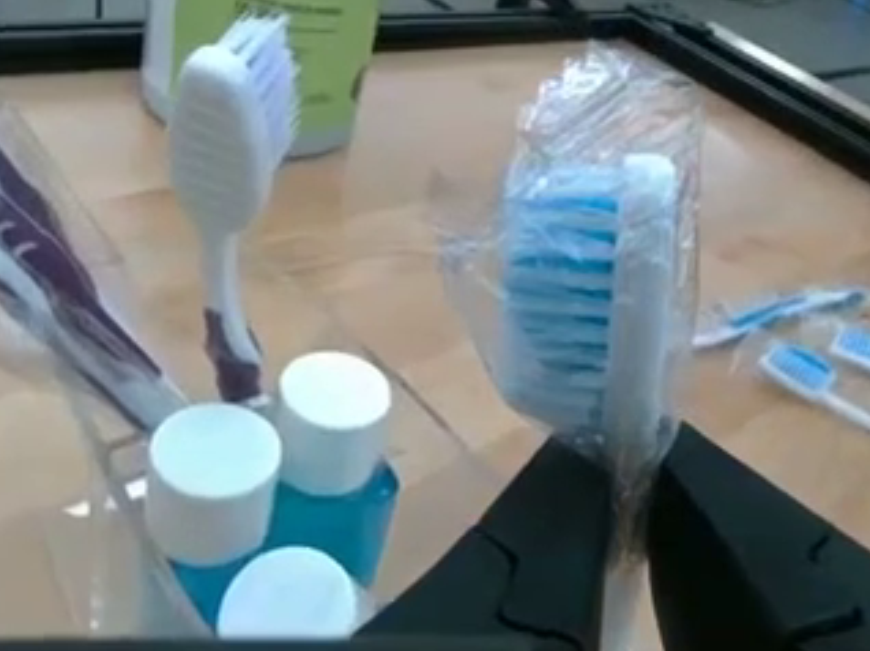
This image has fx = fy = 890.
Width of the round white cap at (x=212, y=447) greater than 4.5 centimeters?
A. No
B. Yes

A. No

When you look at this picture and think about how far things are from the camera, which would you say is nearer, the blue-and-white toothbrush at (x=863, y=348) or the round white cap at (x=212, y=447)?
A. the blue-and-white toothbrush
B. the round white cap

B. the round white cap

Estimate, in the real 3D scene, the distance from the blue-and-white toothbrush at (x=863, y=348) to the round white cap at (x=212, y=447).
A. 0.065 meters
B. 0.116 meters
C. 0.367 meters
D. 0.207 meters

C. 0.367 meters

